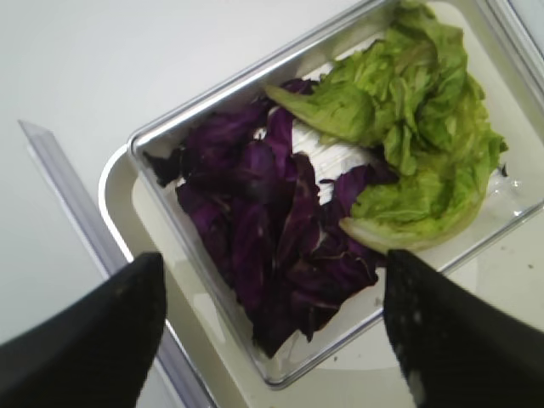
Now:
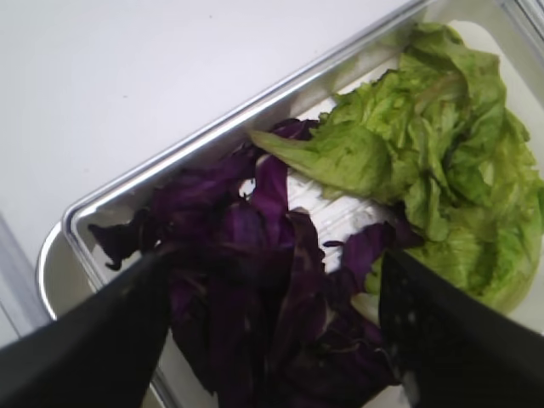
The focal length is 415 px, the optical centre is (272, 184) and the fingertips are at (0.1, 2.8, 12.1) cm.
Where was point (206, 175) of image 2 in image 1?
[231, 118]
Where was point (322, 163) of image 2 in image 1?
[320, 114]
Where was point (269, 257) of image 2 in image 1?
[277, 183]
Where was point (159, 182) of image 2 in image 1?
[194, 122]
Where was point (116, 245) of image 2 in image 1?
[162, 170]
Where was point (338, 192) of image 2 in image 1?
[332, 139]
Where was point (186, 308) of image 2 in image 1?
[213, 222]
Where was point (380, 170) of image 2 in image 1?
[366, 120]
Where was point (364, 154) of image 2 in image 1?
[354, 108]
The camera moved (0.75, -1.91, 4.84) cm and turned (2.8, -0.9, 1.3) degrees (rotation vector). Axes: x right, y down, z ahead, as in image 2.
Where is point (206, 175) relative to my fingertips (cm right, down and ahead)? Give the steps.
Same point in image 1: (231, 118)
Lens distortion: small
Without the rotation = (231, 118) rotated by (-2.8, 0.9, -1.3) degrees = (237, 140)
Parallax in y = 140 - 175 = -35 px
Pixels from centre = 140 - 184 = -44 px
Depth = (focal length * move down - pixels from centre * move ahead) / parallax = (415 * (-1.91) - (-44) * 4.84) / (-35) = (-792.65 - (-212.96)) / (-35) = -579.69 / (-35) = 16.6 cm
Right of the camera = (x - centre x) * depth / focal length = (206 - 272) * 16.6 / 415 = -2.6 cm
Down from the camera = (y - centre y) * depth / focal length = (175 - 184) * 16.6 / 415 = -0.4 cm
From the fingertips = (right, down, depth) - fingertips = (-2.6, -0.4, 16.6) - (0.1, 2.8, 12.1) = (-2.7, -3.2, 4.5) cm
Between the fingers? no
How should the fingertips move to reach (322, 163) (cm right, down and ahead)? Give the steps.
Same point in image 1: (320, 114)
Lens distortion: small
Without the rotation = (320, 114) rotated by (-2.8, 0.9, -1.3) degrees = (325, 133)
Parallax in y = 133 - 163 = -30 px
Pixels from centre = 133 - 184 = -51 px
Depth = (focal length * move down - pixels from centre * move ahead) / parallax = (415 * (-1.91) - (-51) * 4.84) / (-30) = (-792.65 - (-246.84)) / (-30) = -545.81 / (-30) = 18.2 cm
Right of the camera = (x - centre x) * depth / focal length = (322 - 272) * 18.2 / 415 = 2.2 cm
Down from the camera = (y - centre y) * depth / focal length = (163 - 184) * 18.2 / 415 = -0.9 cm
From the fingertips = (right, down, depth) - fingertips = (2.2, -0.9, 18.2) - (0.1, 2.8, 12.1) = (2.1, -3.7, 6.1) cm
Between the fingers? no
